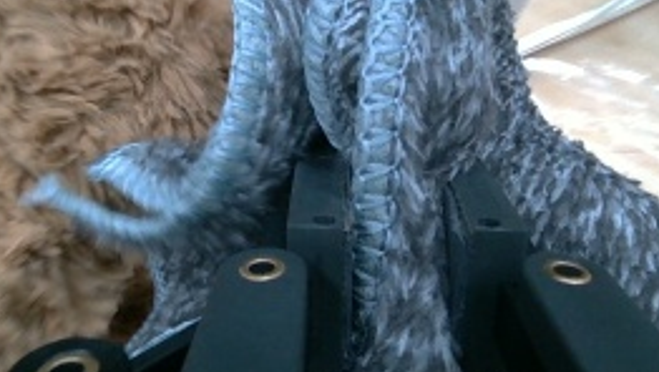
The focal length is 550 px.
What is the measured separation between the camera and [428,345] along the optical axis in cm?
8.0

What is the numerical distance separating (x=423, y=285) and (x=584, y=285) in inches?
0.90

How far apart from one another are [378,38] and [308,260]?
3.5cm

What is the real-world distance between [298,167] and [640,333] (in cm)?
5.6

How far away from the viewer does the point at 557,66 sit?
262mm

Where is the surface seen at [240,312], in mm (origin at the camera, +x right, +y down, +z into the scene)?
(-10, 15, 65)

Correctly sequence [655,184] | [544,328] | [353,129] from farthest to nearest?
[655,184], [353,129], [544,328]

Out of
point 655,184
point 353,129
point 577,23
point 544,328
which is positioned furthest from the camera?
point 577,23

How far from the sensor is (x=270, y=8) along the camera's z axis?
9.1 cm

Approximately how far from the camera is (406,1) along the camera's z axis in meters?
0.083

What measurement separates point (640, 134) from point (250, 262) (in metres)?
0.227

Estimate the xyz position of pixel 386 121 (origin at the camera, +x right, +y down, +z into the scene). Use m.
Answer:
(0.009, -0.010, 0.082)

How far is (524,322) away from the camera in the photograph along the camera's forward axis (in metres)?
0.070

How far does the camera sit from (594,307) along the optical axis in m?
0.065

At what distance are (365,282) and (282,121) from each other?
0.031 metres

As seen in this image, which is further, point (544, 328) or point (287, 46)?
point (287, 46)

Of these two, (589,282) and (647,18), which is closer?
(589,282)

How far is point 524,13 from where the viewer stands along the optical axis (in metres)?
0.280

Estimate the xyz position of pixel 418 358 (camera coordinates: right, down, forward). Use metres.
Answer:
(0.013, 0.025, 0.079)

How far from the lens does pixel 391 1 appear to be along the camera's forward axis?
0.272 feet

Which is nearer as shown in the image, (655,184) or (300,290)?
(300,290)

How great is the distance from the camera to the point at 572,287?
69 mm
